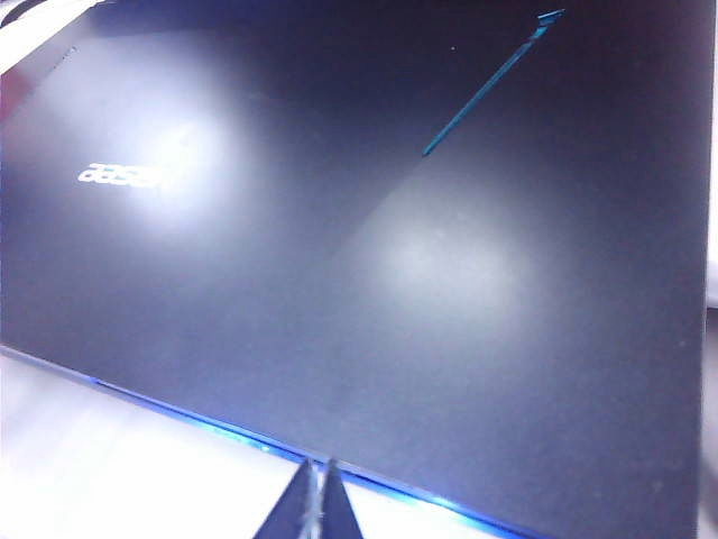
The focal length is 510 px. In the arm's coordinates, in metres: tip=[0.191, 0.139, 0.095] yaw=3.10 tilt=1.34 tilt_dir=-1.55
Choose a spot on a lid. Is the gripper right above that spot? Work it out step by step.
Lid: pixel (393, 248)
Spot straight below the gripper: (325, 476)
Error right in the image ≈ 0.016 m
Error up in the image ≈ 0.057 m
Image right, in the arm's axes = (cos(yaw), sin(yaw)) = (cos(3.10), sin(3.10)) = (-0.999, 0.042)
Image up, in the arm's axes = (-sin(yaw), cos(yaw)) = (-0.042, -0.999)
Move = error right × image right + error up × image up = 0.016 × (-0.999, 0.042) + 0.057 × (-0.042, -0.999) = (-0.018, -0.056) m
Goal = tip + move = (0.191, 0.139) + (-0.018, -0.056) = (0.173, 0.083) m
Length of the move = √((-0.018)² + (-0.056)²) = 0.059 m
Lined up (within 0.02 m)? 0.059 ≥ 0.02, so no
